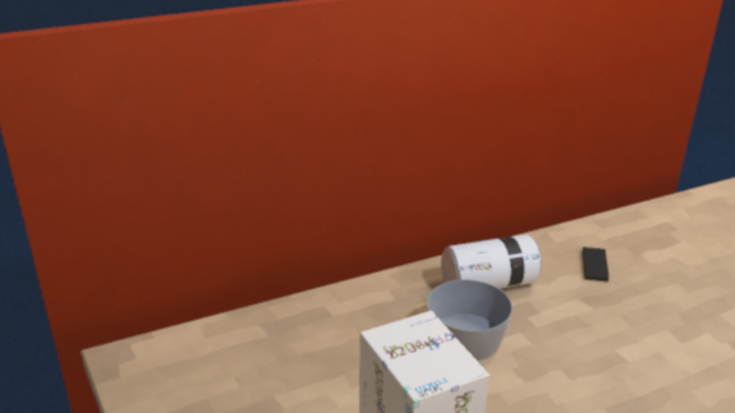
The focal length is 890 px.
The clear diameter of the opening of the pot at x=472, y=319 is 102 mm.
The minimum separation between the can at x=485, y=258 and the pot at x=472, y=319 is 18 mm.
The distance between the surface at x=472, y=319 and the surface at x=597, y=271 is 213 mm.
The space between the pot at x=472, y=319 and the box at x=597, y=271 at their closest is 171 mm.
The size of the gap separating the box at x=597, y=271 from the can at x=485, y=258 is 73 mm.
